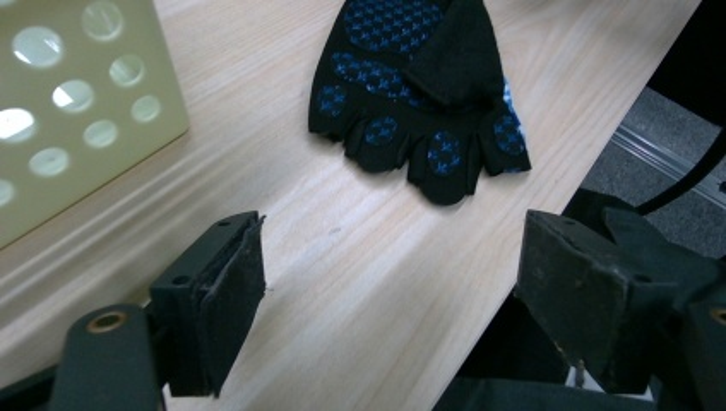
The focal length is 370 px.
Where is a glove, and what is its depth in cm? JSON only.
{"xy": [411, 101], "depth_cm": 15.8}
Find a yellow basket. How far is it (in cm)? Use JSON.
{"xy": [95, 112], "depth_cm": 10.3}
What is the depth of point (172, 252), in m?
0.117
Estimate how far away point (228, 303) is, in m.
0.074
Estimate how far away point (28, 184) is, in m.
0.103
